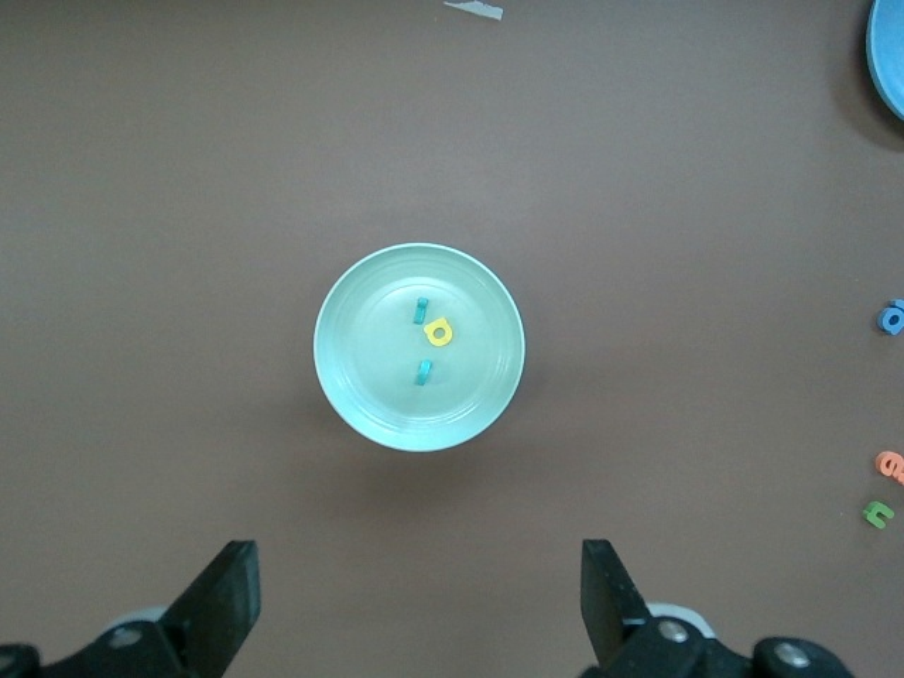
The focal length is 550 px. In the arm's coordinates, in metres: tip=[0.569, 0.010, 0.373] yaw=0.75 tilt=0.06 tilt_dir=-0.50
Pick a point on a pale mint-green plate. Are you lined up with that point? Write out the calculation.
Pale mint-green plate: pixel (355, 397)
Going straight down, the gripper lands at: (438, 352)
Error right in the picture ≈ -0.081 m
Error up in the picture ≈ -0.040 m
Picture right, in the arm's axes = (cos(yaw), sin(yaw)) = (cos(0.75), sin(0.75)) = (0.732, 0.682)
Picture up, in the arm's axes = (-sin(yaw), cos(yaw)) = (-0.682, 0.732)
Move = error right × picture right + error up × picture up = -0.081 × (0.732, 0.682) + (-0.040) × (-0.682, 0.732) = (-0.032, -0.085) m
Target = tip + move = (0.569, 0.010) + (-0.032, -0.085) = (0.537, -0.075) m
Length of the move = √((-0.032)² + (-0.085)²) = 0.091 m
Lined up (within 0.02 m)? 0.091 ≥ 0.02, so no
